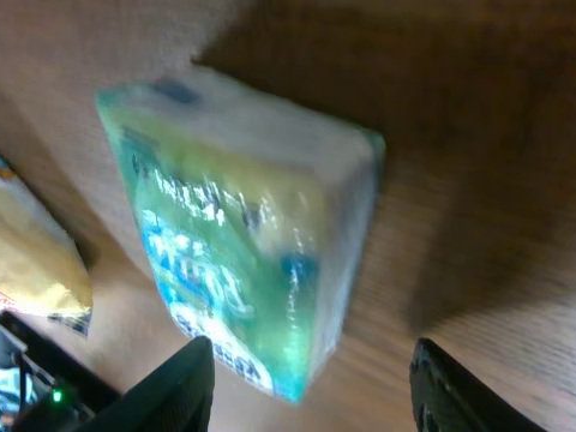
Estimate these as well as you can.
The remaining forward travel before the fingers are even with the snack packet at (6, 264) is 8 cm.
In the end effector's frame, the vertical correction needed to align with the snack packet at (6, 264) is 3 cm down.
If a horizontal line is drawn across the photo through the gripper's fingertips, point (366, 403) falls below it.
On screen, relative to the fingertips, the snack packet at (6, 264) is higher.
